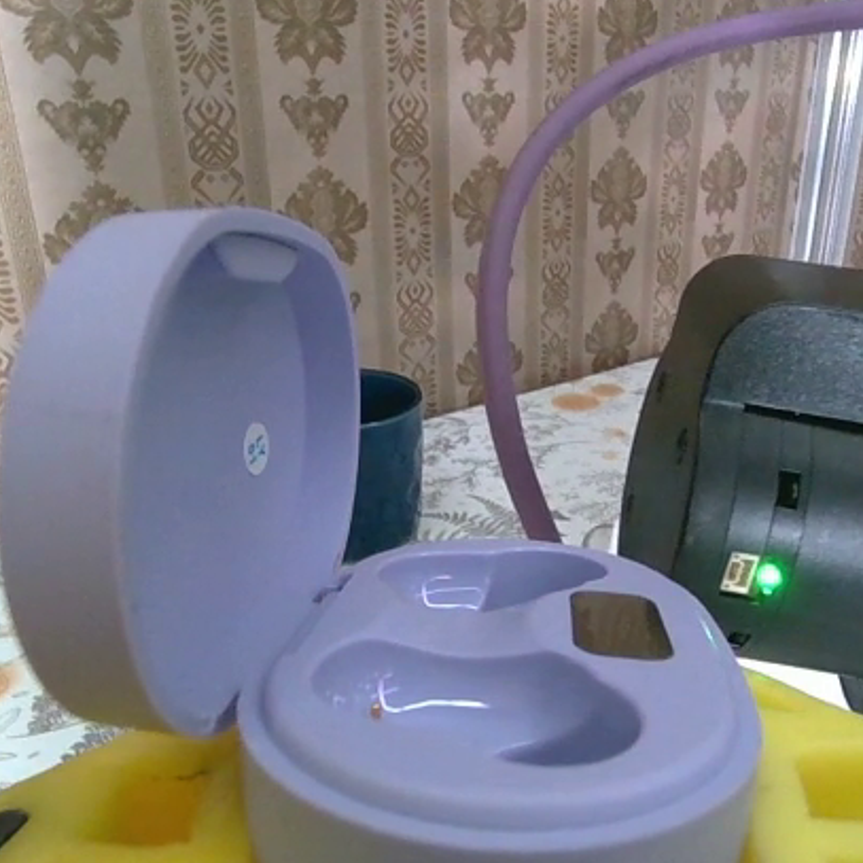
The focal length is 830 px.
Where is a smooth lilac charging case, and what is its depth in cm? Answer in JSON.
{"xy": [501, 728], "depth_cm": 6.2}
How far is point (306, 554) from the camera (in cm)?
9.3
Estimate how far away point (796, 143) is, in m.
0.854
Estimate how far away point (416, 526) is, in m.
0.491
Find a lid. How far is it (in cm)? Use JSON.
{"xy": [181, 425], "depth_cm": 6.8}
